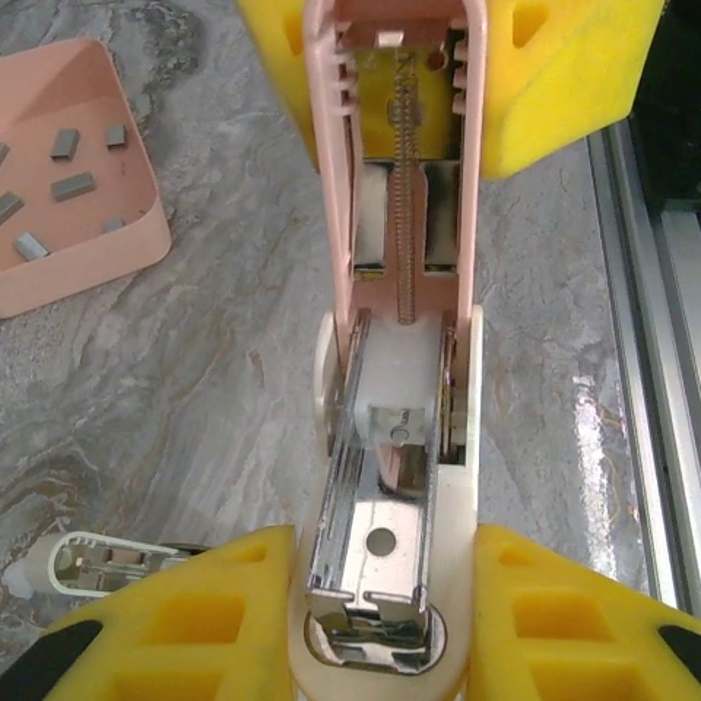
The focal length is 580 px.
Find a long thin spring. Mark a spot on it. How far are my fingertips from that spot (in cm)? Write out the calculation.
Where the fingertips would meet: pixel (377, 567), depth ~ 9.3 cm
Long thin spring: pixel (406, 69), depth ~ 7.6 cm
Forward = object depth - fingertip depth = 7.6 - 9.3 = -1.7 cm
Right of the fingertips ~ 0.4 cm
Down from the fingertips ~ -7.3 cm
Total distance = sqrt(forward**2 + right**2 + down**2) = sqrt((-1.7)**2 + 0.4**2 + (-7.3)**2) = 7.5 cm
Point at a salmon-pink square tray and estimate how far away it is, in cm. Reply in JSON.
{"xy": [27, 95], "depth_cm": 39.6}
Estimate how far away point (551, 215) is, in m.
0.356
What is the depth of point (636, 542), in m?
0.265
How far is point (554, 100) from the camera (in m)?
0.079
